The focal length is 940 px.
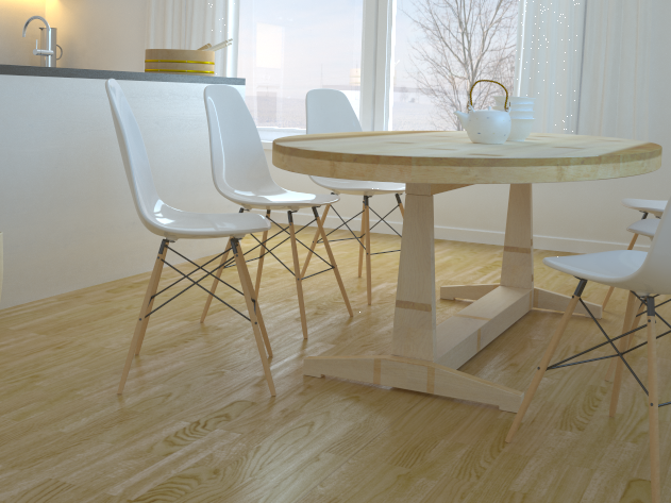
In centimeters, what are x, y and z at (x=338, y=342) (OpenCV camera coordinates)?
(1, 32, 338)

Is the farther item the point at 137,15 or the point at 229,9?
the point at 137,15

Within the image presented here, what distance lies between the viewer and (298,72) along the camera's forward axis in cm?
624

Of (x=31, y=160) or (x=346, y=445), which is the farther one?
(x=31, y=160)

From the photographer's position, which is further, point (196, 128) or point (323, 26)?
point (323, 26)

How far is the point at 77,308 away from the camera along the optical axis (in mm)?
3730

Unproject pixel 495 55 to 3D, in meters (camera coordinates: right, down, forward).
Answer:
(0.97, -1.19, 5.67)

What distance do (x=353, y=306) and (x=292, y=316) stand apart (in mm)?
317

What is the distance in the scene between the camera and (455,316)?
135 inches

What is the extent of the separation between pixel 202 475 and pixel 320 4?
4.46 metres

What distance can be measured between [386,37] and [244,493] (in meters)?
4.27

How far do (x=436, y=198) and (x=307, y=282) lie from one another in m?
1.70

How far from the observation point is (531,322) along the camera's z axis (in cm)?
379

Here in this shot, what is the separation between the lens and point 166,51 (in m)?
4.84

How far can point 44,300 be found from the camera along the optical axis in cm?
385

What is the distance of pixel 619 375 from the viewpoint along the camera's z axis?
2.64 meters

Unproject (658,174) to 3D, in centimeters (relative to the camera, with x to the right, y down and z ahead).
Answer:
(180, -43, 529)

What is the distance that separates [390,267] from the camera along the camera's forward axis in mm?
4866

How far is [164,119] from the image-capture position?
4.50 meters

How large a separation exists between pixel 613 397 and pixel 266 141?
3943mm

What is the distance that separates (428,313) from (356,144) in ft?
1.78

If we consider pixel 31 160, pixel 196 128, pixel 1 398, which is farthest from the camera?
pixel 196 128

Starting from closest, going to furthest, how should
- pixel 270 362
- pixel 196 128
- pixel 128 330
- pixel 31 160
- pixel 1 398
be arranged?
pixel 1 398 < pixel 270 362 < pixel 128 330 < pixel 31 160 < pixel 196 128
